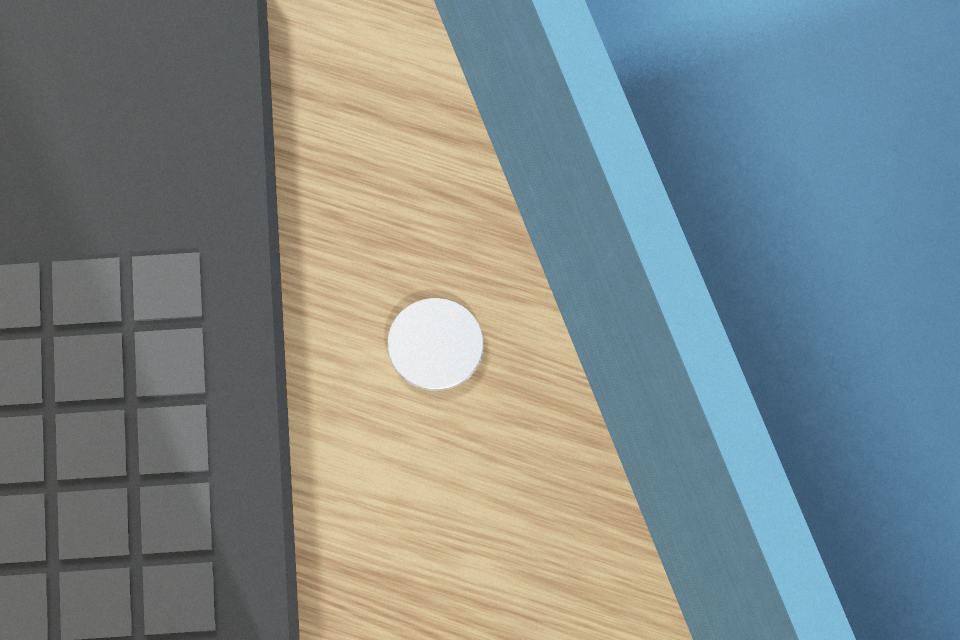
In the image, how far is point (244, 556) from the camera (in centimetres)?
67.3

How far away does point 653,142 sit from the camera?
71.8cm

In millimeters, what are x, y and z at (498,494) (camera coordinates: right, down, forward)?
(4, 41, 691)

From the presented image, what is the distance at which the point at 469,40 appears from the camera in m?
0.699

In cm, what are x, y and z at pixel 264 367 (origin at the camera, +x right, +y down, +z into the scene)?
(-5.1, 1.1, 68.8)

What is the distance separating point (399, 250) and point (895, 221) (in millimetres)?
121

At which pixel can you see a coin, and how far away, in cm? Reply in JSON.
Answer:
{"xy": [435, 344], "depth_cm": 70.1}

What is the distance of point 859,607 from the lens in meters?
0.679

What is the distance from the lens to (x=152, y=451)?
0.680 metres

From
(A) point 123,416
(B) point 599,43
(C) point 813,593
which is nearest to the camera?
(C) point 813,593

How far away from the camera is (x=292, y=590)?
0.672 metres

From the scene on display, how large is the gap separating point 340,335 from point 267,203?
36mm

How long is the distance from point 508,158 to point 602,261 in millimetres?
84

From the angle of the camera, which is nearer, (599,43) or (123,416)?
(599,43)

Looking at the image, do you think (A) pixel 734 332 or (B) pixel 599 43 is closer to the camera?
(B) pixel 599 43

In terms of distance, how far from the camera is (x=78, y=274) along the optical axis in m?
0.695

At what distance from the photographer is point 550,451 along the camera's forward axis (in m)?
0.695

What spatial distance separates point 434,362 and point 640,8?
0.347 feet
